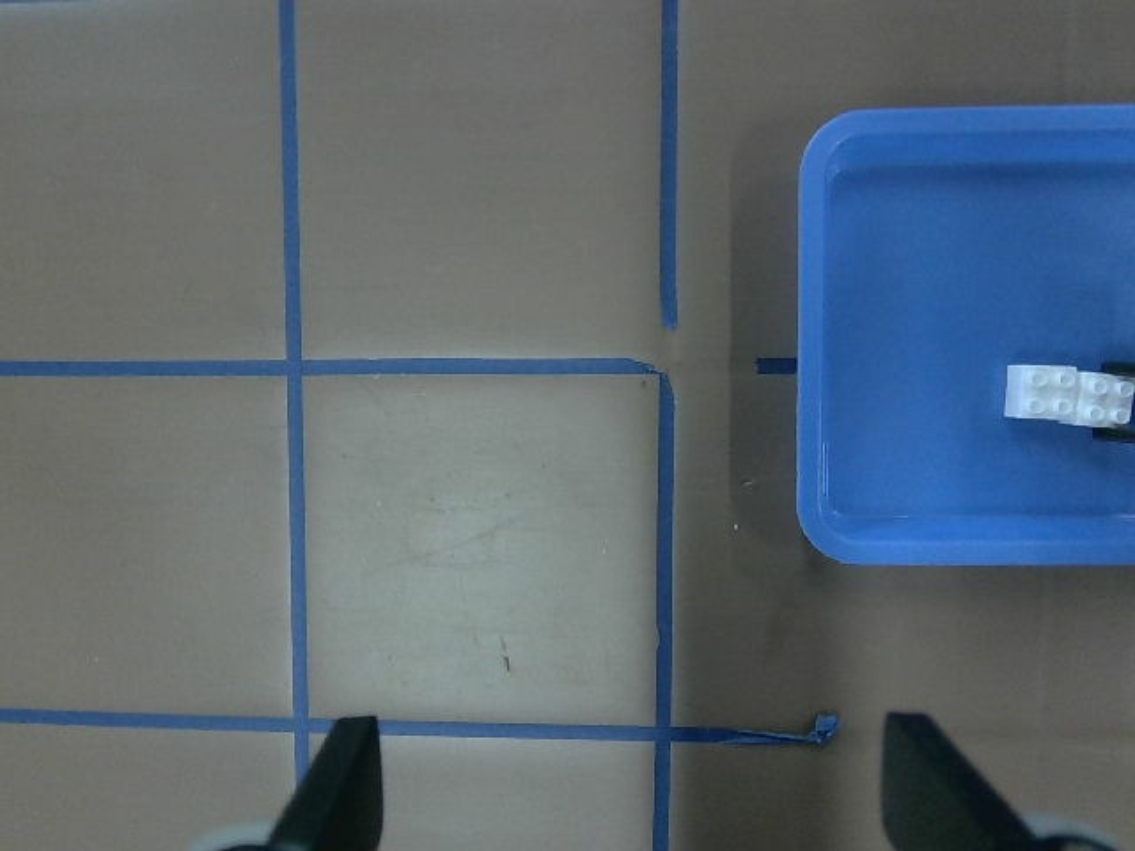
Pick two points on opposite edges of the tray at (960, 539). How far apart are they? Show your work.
Actual size ≈ 26.5 cm
Edges: (965, 109), (965, 564)
Size in the image = 564 − 109 = 455 px
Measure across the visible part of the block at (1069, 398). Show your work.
Actual size ≈ 3.5 cm
Edges: (1066, 425), (1073, 367)
Size in the image = √((1073 − 1066)² + (425 − 367)²) = 58 px
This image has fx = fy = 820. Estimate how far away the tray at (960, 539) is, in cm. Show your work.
Depth = focal length × actual size ÷ size in the image = 820 × 26.5 ÷ 455 = 47.8 cm
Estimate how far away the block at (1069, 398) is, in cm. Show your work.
Depth = focal length × actual size ÷ size in the image = 820 × 3.5 ÷ 58 = 49.5 cm
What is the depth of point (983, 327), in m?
0.51
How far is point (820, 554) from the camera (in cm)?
52.6
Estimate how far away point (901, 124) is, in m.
0.47
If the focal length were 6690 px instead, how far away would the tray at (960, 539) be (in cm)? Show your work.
Depth = focal length × actual size ÷ size in the image = 6690 × 26.5 ÷ 455 = 389.6 cm
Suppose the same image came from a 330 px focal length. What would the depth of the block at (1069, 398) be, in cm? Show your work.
Depth = focal length × actual size ÷ size in the image = 330 × 3.5 ÷ 58 = 19.9 cm
